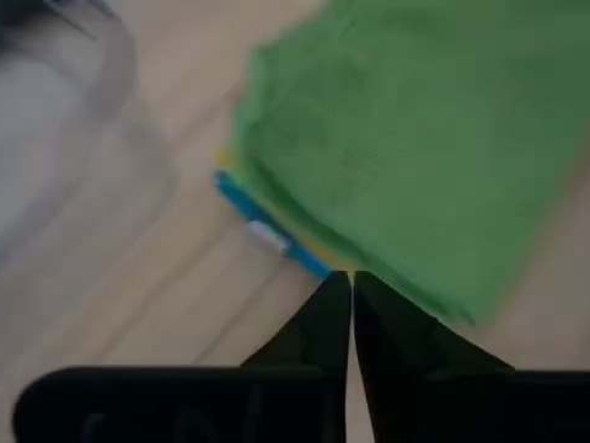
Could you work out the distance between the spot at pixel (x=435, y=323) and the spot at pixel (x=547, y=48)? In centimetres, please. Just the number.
22.7
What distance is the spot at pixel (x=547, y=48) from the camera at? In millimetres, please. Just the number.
222
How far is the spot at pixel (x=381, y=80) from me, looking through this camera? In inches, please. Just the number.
8.4
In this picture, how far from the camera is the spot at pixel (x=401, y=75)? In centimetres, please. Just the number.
21.6
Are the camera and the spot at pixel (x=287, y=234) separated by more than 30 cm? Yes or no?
no
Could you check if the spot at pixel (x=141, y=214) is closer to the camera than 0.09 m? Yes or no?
no
